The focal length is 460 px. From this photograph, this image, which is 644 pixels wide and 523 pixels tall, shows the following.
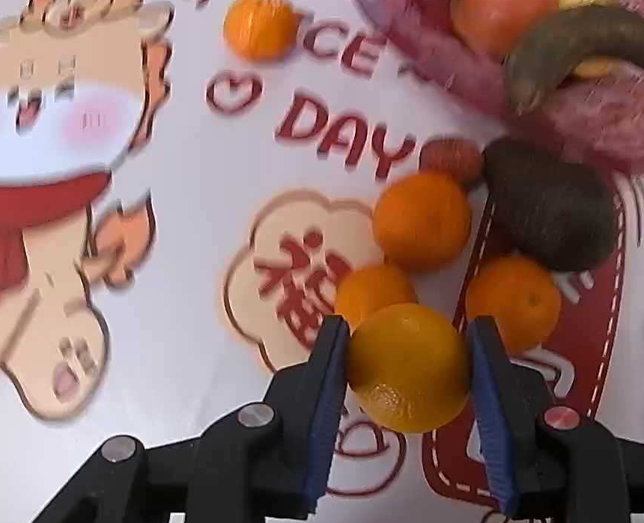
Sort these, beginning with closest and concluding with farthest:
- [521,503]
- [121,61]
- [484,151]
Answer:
[521,503] → [484,151] → [121,61]

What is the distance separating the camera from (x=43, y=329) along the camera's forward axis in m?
0.199

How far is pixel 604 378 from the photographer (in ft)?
0.695

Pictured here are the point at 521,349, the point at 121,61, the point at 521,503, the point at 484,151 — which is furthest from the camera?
the point at 121,61

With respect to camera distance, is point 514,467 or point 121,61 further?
point 121,61

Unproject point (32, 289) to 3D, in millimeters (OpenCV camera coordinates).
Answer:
(-150, 18, 203)

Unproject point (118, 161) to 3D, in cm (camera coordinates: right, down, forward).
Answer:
(-10.9, -4.9, 22.2)

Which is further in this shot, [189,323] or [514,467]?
[189,323]

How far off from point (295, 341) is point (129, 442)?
13.5cm

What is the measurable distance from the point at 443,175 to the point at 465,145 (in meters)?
0.024

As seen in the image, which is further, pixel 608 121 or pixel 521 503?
pixel 608 121

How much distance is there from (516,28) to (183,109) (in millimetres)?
185

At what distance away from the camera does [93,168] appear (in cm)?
22.0

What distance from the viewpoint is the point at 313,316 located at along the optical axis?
0.695 feet

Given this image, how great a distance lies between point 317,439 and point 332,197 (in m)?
0.158

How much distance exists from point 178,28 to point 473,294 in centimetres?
22.5

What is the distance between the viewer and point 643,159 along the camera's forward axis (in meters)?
0.166

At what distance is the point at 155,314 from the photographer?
0.676 feet

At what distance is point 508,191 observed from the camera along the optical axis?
197 mm

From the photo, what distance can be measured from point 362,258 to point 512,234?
0.072 metres

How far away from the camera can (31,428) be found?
7.36 inches

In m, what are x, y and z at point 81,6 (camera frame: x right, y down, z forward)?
(-0.170, -0.161, 0.244)

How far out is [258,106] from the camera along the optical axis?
0.235 meters
